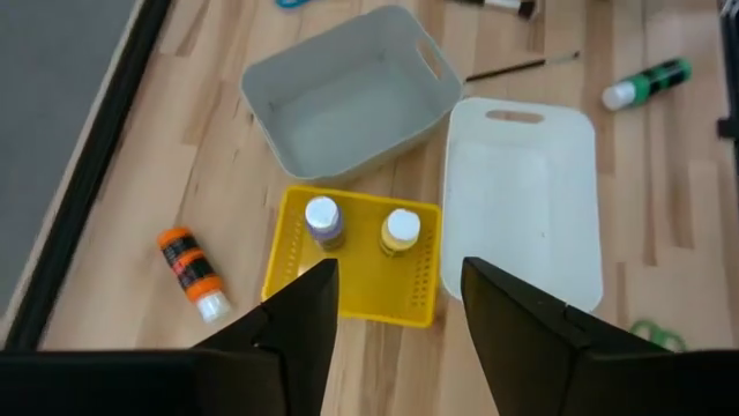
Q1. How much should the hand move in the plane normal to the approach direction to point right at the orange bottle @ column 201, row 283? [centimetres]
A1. 17.6 to the left, 13.3 down

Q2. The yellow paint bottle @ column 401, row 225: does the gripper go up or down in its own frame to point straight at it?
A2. down

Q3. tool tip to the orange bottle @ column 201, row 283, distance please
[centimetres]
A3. 31.1

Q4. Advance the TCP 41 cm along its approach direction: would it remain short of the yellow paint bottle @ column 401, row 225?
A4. No

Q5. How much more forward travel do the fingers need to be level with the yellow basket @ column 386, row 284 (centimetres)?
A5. 24.6

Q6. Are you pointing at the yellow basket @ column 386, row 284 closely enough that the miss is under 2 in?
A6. No

